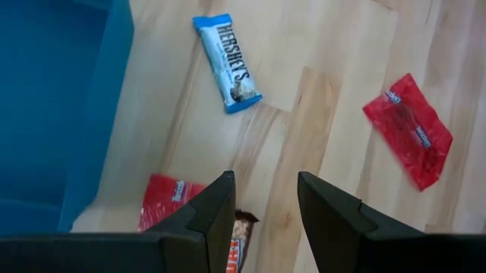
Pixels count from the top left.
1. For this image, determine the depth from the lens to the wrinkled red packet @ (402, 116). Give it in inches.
Around 10 inches
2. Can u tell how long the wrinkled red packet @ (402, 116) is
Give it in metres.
Around 0.10 metres
